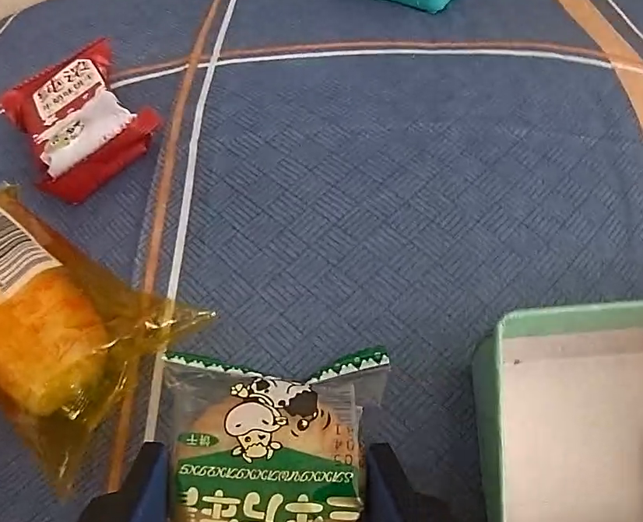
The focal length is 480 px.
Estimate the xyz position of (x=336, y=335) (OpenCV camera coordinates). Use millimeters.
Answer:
(5, 22, 140)

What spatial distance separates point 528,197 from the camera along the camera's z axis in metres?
0.160

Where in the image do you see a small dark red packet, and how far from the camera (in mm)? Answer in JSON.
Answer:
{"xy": [78, 123], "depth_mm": 166}

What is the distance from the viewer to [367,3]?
0.765ft

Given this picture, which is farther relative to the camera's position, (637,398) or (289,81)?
(289,81)

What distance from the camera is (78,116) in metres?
0.169

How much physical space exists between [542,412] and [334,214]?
9.1 cm

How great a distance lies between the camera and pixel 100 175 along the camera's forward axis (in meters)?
0.176

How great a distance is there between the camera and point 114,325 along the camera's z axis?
0.416 feet

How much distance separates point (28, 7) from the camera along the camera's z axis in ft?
1.000

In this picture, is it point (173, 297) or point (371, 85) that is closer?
point (173, 297)

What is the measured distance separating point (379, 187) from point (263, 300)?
5.7cm

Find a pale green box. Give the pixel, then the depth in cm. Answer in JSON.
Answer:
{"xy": [494, 395], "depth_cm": 10.2}

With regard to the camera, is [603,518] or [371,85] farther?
[371,85]

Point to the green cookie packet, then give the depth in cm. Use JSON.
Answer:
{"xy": [268, 481], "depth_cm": 10.1}

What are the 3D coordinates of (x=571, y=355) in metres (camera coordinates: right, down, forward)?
(0.075, 0.025, 0.126)

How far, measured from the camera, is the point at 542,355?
0.414 feet

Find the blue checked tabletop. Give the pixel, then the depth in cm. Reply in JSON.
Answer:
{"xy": [409, 185], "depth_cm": 16.5}

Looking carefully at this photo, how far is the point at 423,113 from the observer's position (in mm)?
182

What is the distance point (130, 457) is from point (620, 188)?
0.199m

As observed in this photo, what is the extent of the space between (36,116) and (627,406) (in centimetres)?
24.9

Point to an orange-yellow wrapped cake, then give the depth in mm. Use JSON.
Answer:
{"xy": [27, 325], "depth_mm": 113}
